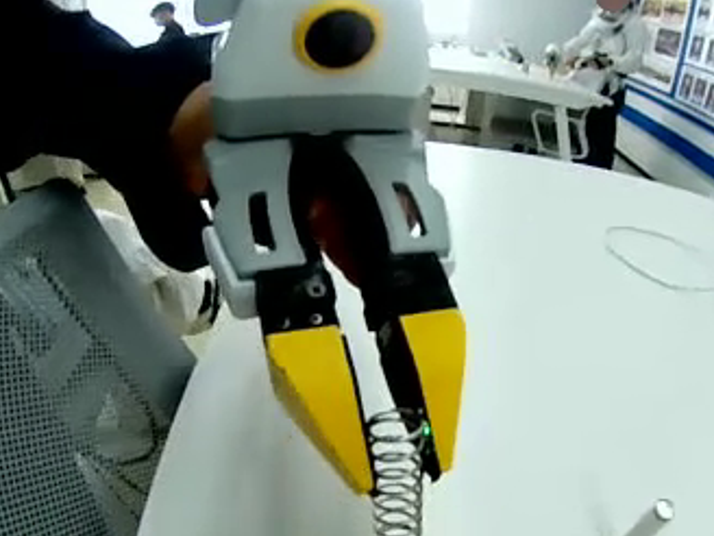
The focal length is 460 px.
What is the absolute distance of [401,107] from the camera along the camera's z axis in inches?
6.37

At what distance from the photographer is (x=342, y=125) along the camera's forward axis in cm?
16.4

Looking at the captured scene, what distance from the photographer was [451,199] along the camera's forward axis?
56.1cm

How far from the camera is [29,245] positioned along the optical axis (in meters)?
0.218

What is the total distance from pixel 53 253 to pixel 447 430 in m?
0.245

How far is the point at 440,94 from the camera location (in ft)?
13.549

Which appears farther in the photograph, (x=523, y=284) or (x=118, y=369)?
(x=523, y=284)

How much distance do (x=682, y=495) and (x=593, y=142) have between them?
241.5 cm

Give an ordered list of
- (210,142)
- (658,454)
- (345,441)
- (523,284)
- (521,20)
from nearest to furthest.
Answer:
(345,441) → (210,142) → (658,454) → (523,284) → (521,20)

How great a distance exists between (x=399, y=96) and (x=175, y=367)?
242mm

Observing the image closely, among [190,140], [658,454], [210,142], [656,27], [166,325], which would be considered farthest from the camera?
[656,27]

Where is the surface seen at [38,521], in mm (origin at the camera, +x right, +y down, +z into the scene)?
(-177, 118, 174)

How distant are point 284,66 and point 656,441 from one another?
0.308m

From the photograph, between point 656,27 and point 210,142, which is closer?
point 210,142

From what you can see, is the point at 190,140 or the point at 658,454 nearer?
the point at 190,140

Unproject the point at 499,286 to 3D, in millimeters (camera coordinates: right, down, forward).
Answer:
(127, 14, 397)

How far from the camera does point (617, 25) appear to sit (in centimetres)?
187.5

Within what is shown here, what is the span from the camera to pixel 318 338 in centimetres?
12.2

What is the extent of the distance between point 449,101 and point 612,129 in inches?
85.94

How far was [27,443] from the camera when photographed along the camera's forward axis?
0.188m

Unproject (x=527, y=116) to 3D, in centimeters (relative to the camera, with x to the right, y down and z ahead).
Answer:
(93.3, -91.3, 242.0)

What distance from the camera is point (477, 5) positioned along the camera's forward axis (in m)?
3.711

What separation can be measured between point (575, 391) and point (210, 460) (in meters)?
0.248
